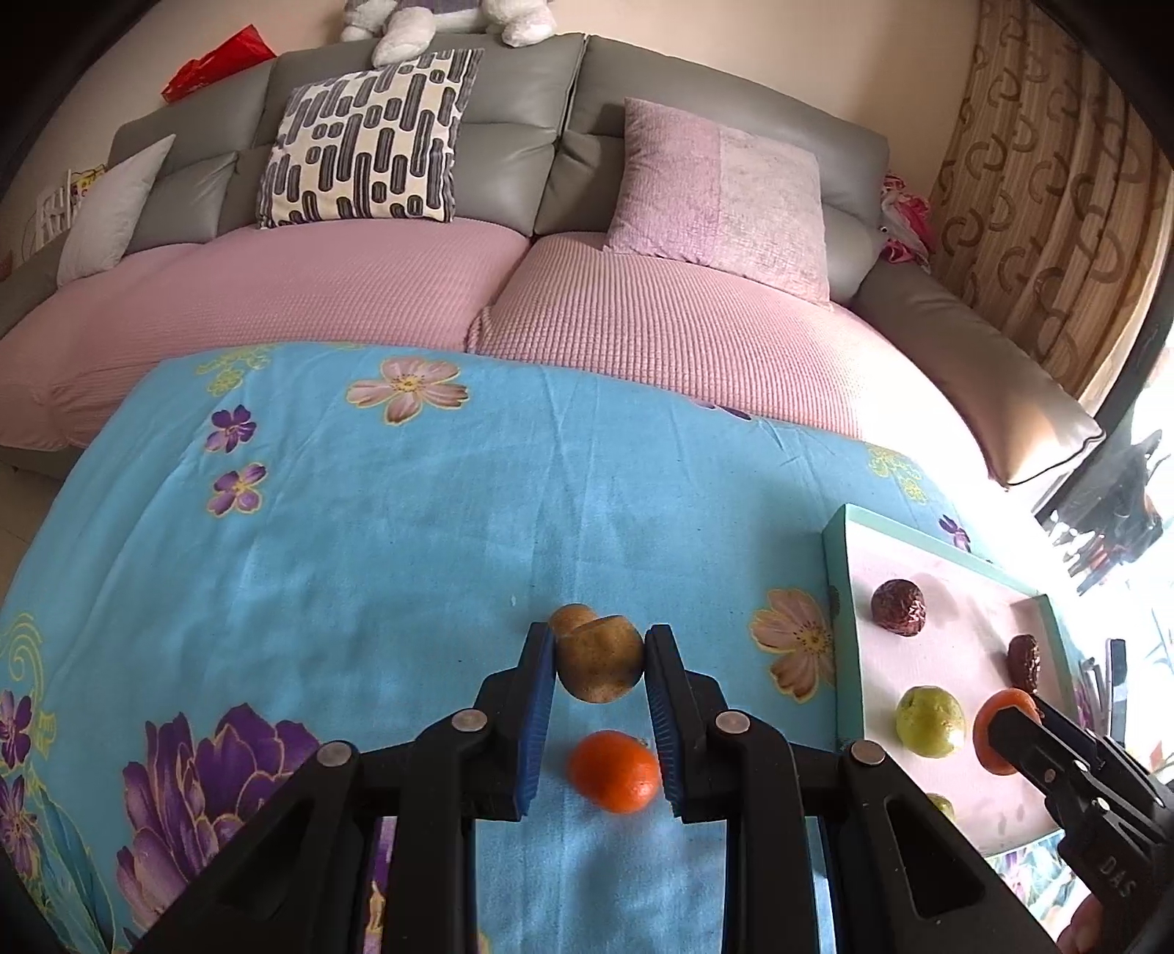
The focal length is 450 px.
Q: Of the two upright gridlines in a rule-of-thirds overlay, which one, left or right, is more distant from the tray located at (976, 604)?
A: left
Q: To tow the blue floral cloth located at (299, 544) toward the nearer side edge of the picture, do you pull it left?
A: yes
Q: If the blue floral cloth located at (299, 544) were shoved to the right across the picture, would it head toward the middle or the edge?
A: the middle
